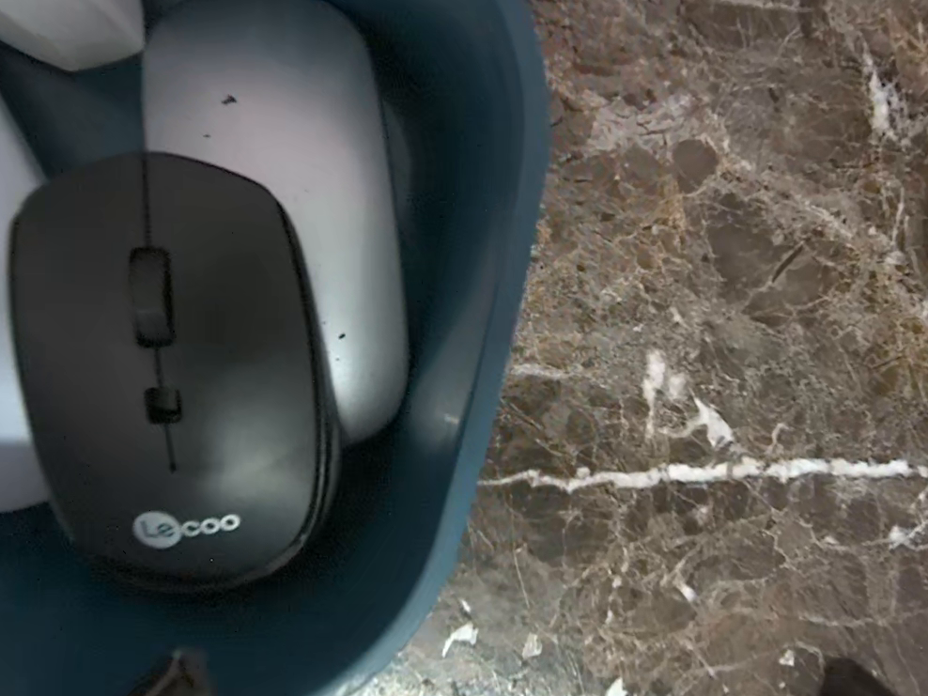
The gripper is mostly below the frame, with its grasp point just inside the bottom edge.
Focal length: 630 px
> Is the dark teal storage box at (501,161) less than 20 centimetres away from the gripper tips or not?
yes
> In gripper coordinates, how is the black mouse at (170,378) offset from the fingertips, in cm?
6.5 centimetres left, 2.5 centimetres up, 4.4 centimetres forward
